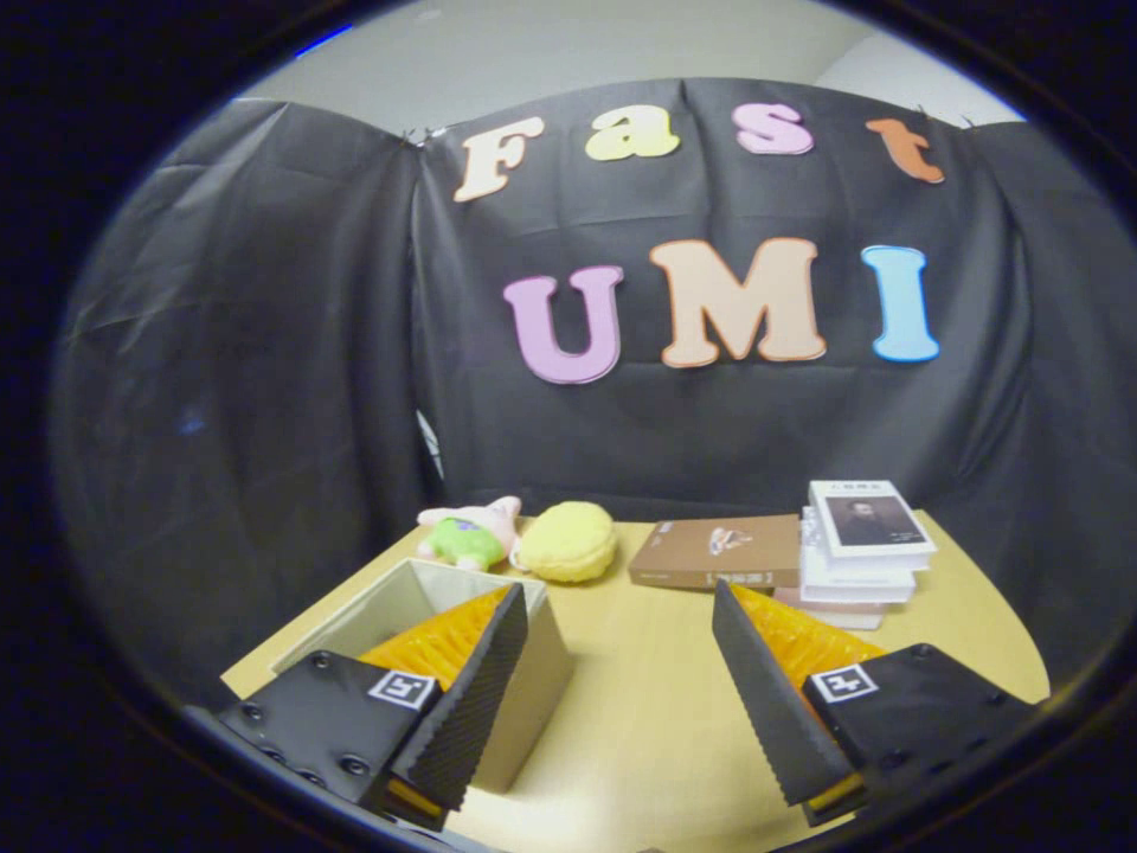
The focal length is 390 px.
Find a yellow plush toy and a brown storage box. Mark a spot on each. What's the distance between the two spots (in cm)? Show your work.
Yellow plush toy: pixel (566, 546), depth ≈ 58.2 cm
Brown storage box: pixel (351, 620), depth ≈ 29.3 cm
Gap in the image plane ≈ 20.3 cm
Depth gap = 58.2 - 29.3 = 28.9 cm
Distance = √(gap in the image plane² + depth gap²) = √(20.3² + 28.9²) = 35.3 cm
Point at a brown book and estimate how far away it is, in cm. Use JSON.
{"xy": [698, 552], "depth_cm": 58.4}
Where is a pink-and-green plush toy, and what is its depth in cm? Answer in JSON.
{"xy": [471, 537], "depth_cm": 60.7}
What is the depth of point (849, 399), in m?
0.786
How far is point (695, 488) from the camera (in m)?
0.960
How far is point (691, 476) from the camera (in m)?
0.953
